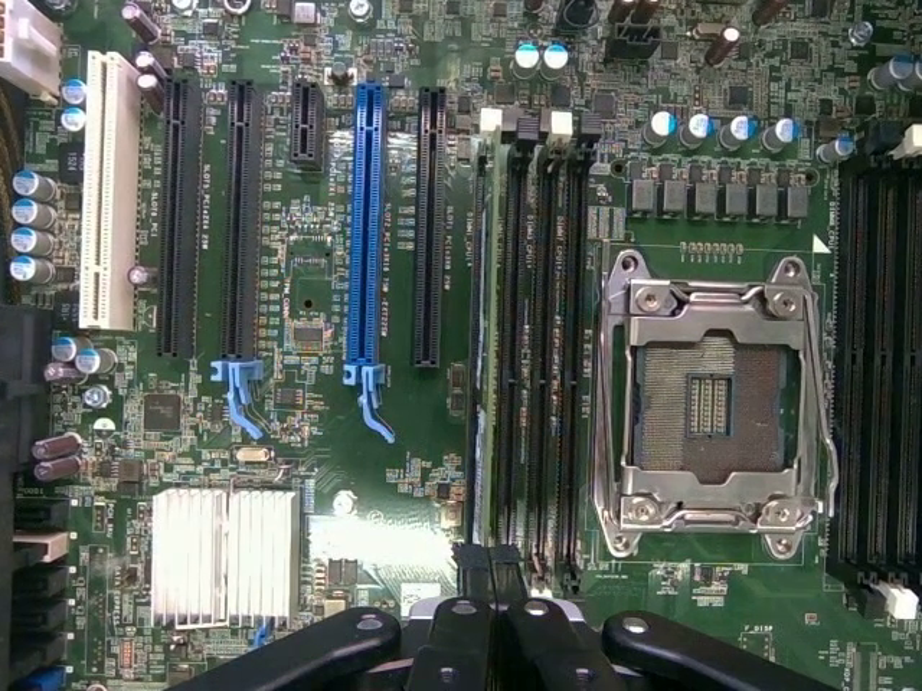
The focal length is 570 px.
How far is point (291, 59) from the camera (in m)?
0.19
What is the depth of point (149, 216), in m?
0.19
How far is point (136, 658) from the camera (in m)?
0.19
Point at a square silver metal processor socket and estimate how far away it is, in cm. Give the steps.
Position in the image: (709, 432)
Opposite edges: (714, 532), (718, 283)
Size in pixels = √((718 - 714)² + (532 - 283)²) = 249 px
Actual size ≈ 8.4 cm
Depth = focal length × actual size / size in pixels = 570 × 8.4 / 249 = 19.2 cm
